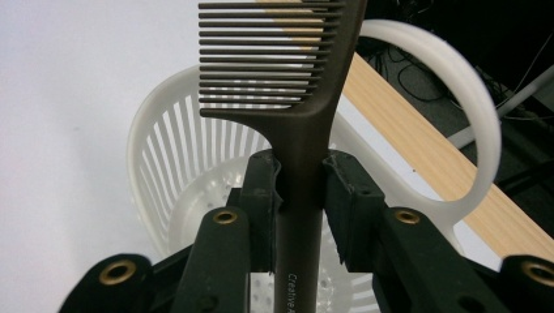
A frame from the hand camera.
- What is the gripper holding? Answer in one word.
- Comb
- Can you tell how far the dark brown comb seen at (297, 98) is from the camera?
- 8.4 cm
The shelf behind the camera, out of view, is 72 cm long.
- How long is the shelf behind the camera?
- 72 cm
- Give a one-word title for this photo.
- Grooming
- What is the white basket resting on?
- A white tabletop
